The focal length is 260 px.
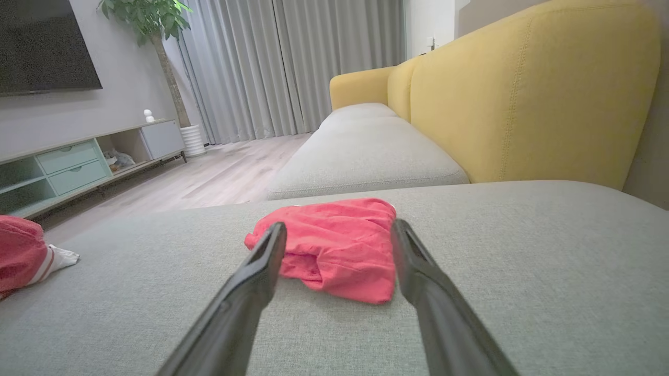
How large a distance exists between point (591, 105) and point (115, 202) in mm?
2685

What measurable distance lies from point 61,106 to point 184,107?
1258 mm

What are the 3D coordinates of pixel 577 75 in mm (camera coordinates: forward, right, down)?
(464, 457, -251)

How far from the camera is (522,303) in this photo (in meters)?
0.22

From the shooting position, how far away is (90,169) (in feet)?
6.22

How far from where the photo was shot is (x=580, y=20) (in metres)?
0.44

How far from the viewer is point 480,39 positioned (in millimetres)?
643

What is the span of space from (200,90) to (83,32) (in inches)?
59.72

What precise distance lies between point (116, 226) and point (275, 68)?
3.54 metres

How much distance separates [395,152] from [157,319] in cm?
67.8

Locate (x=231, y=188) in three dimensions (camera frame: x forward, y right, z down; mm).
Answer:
(1858, -743, -147)

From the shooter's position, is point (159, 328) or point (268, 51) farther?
point (268, 51)

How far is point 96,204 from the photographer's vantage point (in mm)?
1970

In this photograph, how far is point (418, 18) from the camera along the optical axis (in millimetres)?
2374

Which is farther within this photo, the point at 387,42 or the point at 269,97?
the point at 269,97

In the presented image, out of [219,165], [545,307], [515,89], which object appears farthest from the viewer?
[219,165]

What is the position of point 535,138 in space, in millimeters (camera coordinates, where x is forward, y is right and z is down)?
(522, 415, -146)

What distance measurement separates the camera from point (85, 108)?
219.5 cm

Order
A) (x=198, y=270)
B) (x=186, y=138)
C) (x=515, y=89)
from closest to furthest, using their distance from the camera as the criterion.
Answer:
1. (x=198, y=270)
2. (x=515, y=89)
3. (x=186, y=138)

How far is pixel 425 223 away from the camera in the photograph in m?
0.34

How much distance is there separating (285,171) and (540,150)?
0.64 meters

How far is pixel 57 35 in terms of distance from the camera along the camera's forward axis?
187.5 cm

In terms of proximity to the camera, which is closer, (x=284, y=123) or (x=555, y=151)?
(x=555, y=151)
